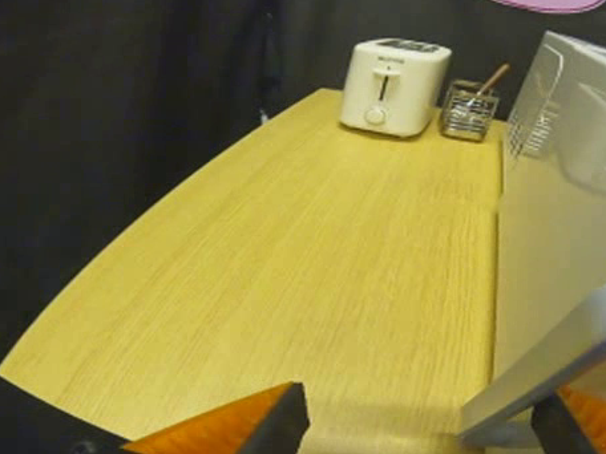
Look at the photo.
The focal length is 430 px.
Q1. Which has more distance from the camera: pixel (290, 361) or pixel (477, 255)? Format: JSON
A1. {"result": "pixel (477, 255)"}

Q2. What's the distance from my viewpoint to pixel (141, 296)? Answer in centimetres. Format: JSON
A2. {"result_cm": 32}

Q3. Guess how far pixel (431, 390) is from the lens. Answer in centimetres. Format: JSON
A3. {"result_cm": 25}

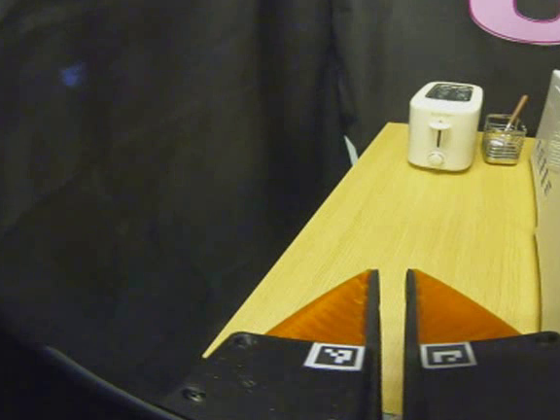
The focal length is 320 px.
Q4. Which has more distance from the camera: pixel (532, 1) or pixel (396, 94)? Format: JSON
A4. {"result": "pixel (396, 94)"}

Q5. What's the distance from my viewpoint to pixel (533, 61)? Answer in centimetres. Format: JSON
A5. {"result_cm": 43}

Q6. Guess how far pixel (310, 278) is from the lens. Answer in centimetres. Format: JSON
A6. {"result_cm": 41}

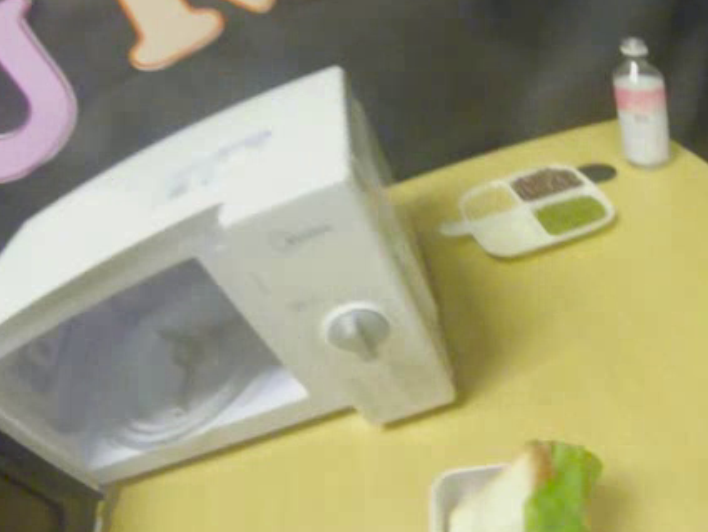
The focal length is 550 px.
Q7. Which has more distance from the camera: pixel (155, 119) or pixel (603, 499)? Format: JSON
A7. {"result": "pixel (155, 119)"}

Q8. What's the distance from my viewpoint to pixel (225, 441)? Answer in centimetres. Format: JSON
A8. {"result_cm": 47}

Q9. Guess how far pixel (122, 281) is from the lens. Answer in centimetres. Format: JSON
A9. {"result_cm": 35}

